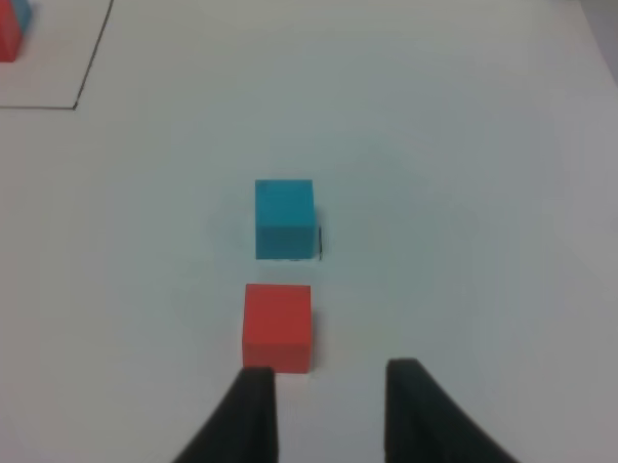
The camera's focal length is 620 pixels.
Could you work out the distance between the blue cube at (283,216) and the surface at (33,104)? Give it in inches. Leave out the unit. 10.0
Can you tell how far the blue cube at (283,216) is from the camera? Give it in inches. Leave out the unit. 16.4
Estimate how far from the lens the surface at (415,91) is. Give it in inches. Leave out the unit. 22.4
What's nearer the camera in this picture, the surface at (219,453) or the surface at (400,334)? surface at (219,453)
